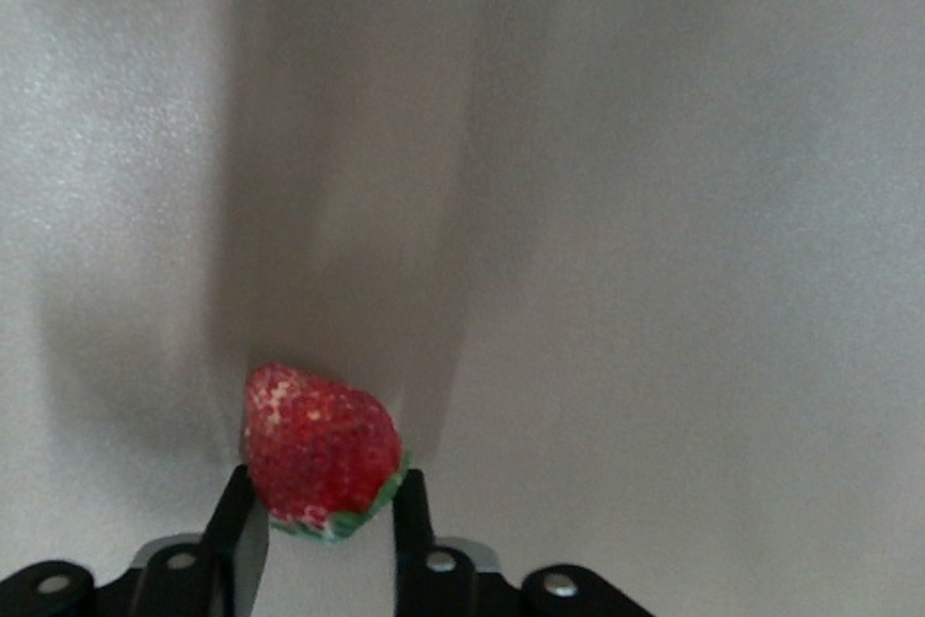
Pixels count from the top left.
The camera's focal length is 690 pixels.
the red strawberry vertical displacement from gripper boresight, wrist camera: Up: 2.7 cm
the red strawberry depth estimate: 13.1 cm
